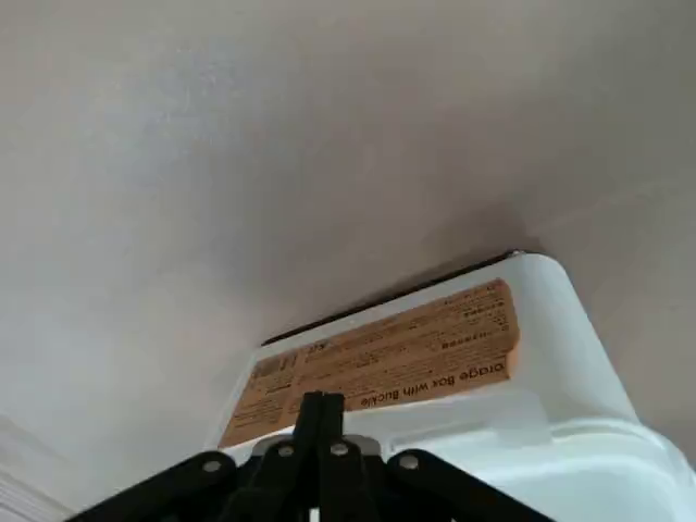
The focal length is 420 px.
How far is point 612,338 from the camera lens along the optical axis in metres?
0.237

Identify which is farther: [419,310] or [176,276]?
[176,276]

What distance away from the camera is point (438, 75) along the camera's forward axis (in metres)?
0.170

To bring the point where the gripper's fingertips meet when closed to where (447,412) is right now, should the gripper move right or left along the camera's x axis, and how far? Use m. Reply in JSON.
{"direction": "right", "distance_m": 0.042}

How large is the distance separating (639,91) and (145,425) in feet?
1.386

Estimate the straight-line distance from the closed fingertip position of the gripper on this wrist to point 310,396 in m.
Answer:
0.015

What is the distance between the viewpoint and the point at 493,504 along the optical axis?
0.085 m

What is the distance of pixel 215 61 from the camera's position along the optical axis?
17.9cm

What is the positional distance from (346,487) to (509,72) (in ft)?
0.520

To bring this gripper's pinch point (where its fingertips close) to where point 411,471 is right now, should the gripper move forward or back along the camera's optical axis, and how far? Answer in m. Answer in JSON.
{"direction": "back", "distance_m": 0.058}

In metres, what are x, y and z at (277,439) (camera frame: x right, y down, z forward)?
(-0.021, 0.051, 0.121)

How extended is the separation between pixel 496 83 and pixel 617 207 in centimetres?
8.2

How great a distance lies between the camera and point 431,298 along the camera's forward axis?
21.8 centimetres

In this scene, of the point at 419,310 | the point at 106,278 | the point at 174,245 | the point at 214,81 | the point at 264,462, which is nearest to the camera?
the point at 264,462

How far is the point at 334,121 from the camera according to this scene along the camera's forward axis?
0.615ft

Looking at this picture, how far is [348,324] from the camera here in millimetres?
237

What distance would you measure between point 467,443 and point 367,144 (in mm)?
129

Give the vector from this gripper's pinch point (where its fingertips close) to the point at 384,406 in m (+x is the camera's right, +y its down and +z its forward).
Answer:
(0.022, 0.000, 0.006)

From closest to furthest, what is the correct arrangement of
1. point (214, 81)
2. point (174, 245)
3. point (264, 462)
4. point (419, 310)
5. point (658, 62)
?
point (264, 462) < point (658, 62) < point (214, 81) < point (419, 310) < point (174, 245)

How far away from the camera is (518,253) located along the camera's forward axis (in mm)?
212

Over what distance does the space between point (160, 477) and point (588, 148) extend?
0.194 metres

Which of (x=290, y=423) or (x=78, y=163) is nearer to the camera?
(x=290, y=423)

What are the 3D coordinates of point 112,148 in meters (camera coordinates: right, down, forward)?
(-0.120, -0.058, 0.212)

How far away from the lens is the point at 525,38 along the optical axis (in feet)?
0.516

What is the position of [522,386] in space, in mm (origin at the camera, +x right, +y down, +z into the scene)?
(57, 41, 138)

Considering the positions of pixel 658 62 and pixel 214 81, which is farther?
pixel 214 81

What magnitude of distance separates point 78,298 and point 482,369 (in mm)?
269
